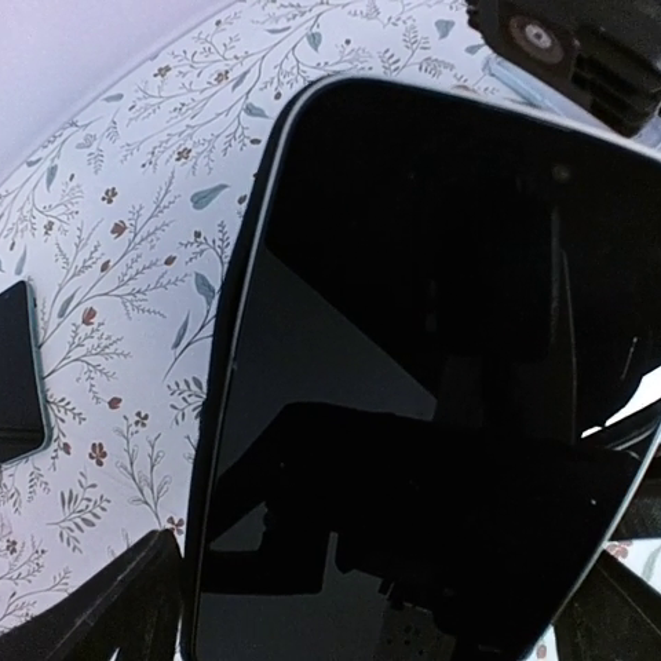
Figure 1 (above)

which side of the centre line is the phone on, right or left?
left
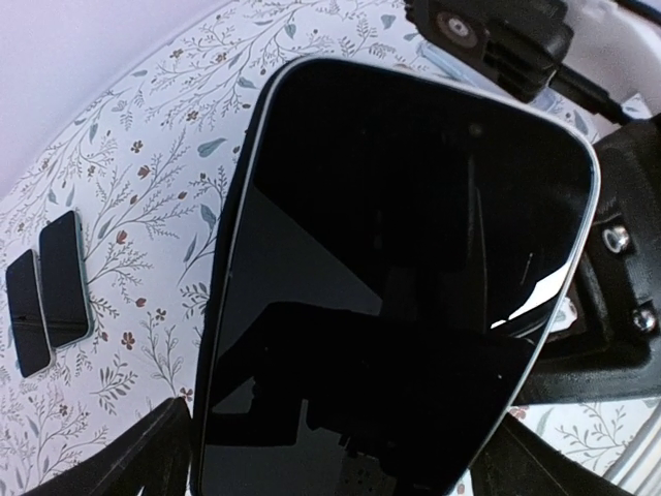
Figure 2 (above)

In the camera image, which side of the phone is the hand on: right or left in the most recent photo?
right
